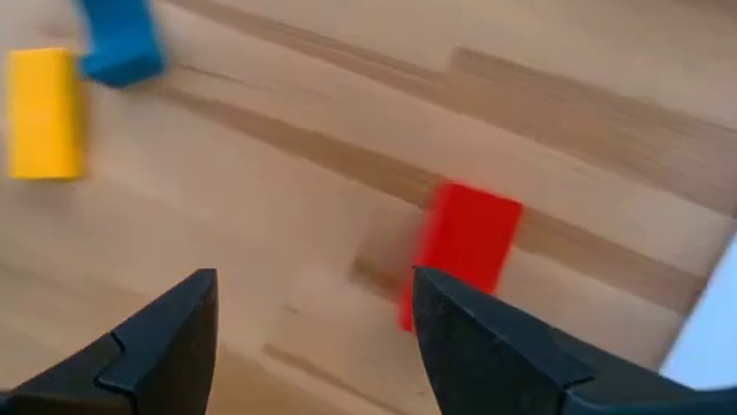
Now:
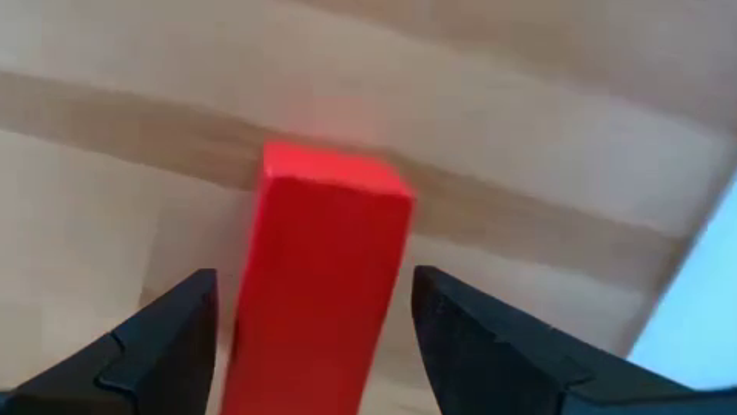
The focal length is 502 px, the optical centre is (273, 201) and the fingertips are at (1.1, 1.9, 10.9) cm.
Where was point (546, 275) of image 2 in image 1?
[603, 287]
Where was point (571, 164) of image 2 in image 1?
[622, 218]
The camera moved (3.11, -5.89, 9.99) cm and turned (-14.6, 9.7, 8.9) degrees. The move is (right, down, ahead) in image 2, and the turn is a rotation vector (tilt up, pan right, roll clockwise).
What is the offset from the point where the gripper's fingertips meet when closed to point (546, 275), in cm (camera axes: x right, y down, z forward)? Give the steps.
Match in image 1: (603, 287)
Lens distortion: small
Without the rotation = (603, 287) rotated by (14.6, -9.7, -8.9) degrees = (492, 115)
Shift in y = 115 − 275 = -160 px
Pixels from centre = 115 − 201 = -86 px
Depth = (focal length × move down − pixels from centre × move ahead) ÷ shift = (502 × (-5.89) − (-86) × 9.99) ÷ (-160) = (-2956.78 − (-859.14)) ÷ (-160) = -2097.64 ÷ (-160) = 13.1 cm
Right of the camera = (x − centre x) × depth ÷ focal length = (546 − 273) × 13.1 ÷ 502 = 7.1 cm
Down from the camera = (y − centre y) × depth ÷ focal length = (275 − 201) × 13.1 ÷ 502 = 1.9 cm
From the fingertips = (right, down, depth) − fingertips = (7.1, 1.9, 13.1) − (1.1, 1.9, 10.9) = (6.0, 0.0, 2.2) cm
Between the fingers? no
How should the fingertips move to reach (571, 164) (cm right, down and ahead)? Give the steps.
Match in image 1: (622, 218)
Lens distortion: small
Without the rotation = (622, 218) rotated by (14.6, -9.7, -8.9) degrees = (507, 48)
Shift in y = 48 − 164 = -116 px
Pixels from centre = 48 − 201 = -153 px
Depth = (focal length × move down − pixels from centre × move ahead) ÷ shift = (502 × (-5.89) − (-153) × 9.99) ÷ (-116) = (-2956.78 − (-1528.47)) ÷ (-116) = -1428.31 ÷ (-116) = 12.3 cm
Right of the camera = (x − centre x) × depth ÷ focal length = (571 − 273) × 12.3 ÷ 502 = 7.3 cm
Down from the camera = (y − centre y) × depth ÷ focal length = (164 − 201) × 12.3 ÷ 502 = -0.9 cm
From the fingertips = (right, down, depth) − fingertips = (7.3, -0.9, 12.3) − (1.1, 1.9, 10.9) = (6.2, -2.8, 1.4) cm
Between the fingers? no
